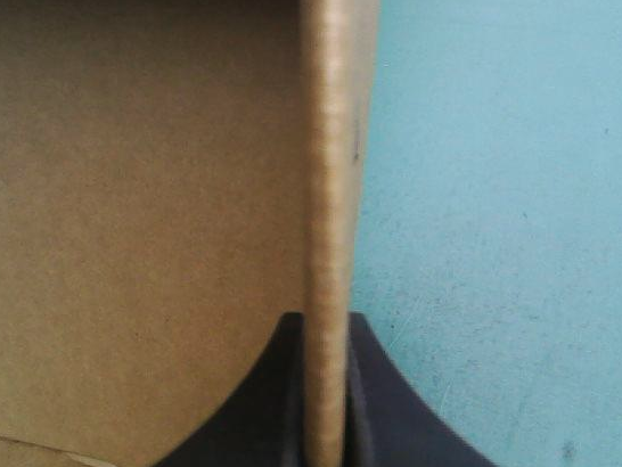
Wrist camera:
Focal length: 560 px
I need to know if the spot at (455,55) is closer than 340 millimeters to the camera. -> Nope.
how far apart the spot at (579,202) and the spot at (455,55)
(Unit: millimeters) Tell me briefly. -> Just about 150 millimeters.
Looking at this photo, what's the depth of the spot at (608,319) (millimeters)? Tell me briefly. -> 351 millimeters.
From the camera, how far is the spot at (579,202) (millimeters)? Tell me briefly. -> The camera is 381 millimeters from the spot at (579,202).
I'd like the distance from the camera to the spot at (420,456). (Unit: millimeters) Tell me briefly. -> Roughly 71 millimeters from the viewpoint.
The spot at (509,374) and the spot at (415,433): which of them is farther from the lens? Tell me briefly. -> The spot at (509,374) is farther.
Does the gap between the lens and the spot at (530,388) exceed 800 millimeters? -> Nope.
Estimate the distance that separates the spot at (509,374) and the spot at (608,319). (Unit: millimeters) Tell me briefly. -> roughly 71 millimeters
